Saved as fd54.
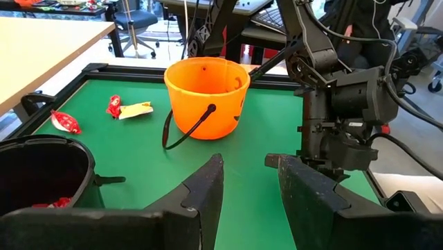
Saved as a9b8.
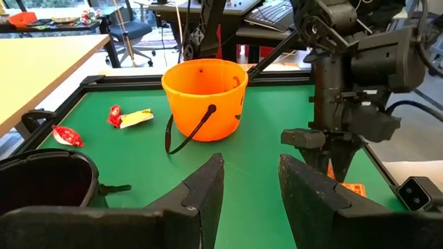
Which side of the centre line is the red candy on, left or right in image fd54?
Left.

